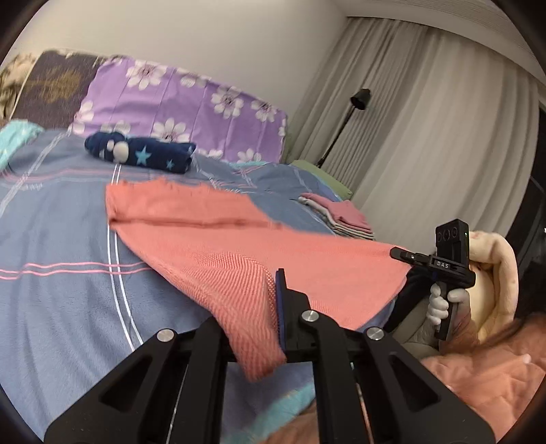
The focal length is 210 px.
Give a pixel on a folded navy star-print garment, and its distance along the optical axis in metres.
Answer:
(139, 156), 0.512 metres

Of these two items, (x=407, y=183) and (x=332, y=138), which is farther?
(x=332, y=138)

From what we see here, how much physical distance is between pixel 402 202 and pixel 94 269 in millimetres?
1461

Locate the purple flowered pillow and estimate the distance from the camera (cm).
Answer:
(190, 112), 107.5 cm

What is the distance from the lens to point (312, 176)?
1245 millimetres

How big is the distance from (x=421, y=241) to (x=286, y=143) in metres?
1.286

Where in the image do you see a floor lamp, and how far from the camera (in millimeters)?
(344, 119), 1464 millimeters

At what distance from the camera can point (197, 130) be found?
113.2cm

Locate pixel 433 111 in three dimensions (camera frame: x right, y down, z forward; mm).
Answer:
(1094, -740, 937)

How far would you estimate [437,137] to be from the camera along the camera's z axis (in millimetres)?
948

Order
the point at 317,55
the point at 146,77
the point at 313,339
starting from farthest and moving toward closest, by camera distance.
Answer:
the point at 317,55, the point at 146,77, the point at 313,339

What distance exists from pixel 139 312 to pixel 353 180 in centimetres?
149.1

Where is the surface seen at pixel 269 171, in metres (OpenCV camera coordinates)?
(-0.007, -0.270, 1.109)

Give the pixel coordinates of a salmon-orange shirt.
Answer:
(218,246)

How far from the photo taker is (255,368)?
68 mm

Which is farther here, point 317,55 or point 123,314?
point 317,55

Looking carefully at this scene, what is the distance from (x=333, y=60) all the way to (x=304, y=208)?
1.690 meters

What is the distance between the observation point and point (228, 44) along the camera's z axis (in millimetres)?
1080

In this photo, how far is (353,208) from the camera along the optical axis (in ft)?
2.682

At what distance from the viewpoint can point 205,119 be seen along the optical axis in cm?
115.0

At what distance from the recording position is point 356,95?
1.147m
